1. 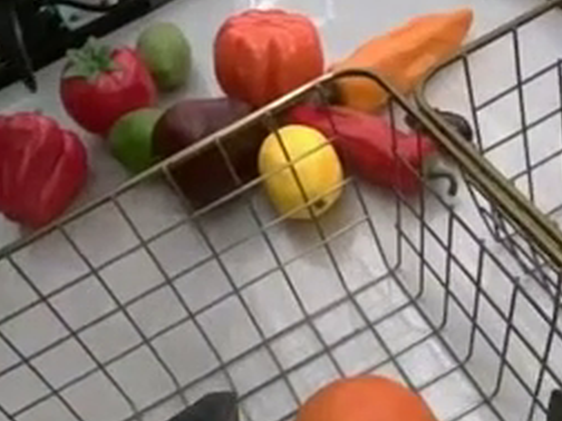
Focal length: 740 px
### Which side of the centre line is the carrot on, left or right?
right

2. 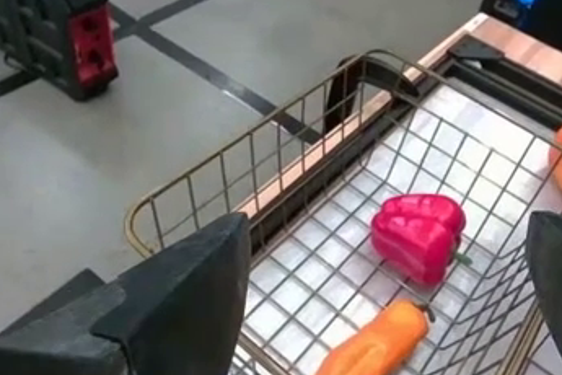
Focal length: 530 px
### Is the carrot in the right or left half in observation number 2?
right

